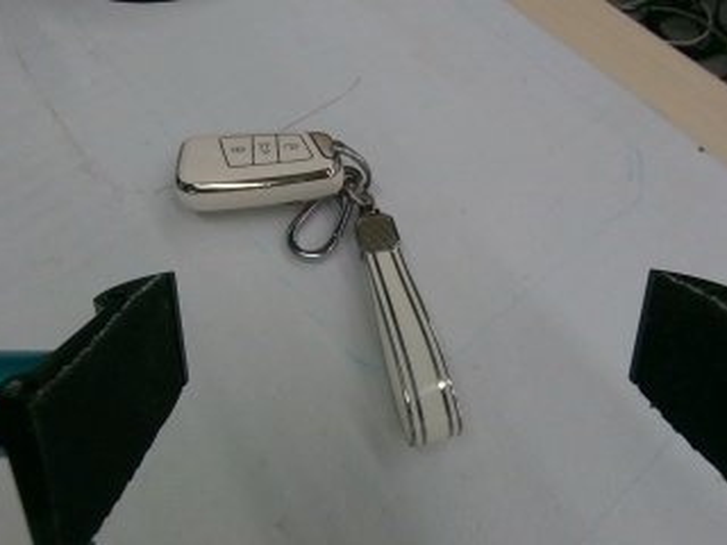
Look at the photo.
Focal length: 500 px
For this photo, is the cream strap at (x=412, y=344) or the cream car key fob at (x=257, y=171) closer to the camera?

The cream strap.

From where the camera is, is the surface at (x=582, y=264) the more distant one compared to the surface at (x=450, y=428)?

yes

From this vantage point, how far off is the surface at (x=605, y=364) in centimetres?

Somewhere near 18.9 centimeters.

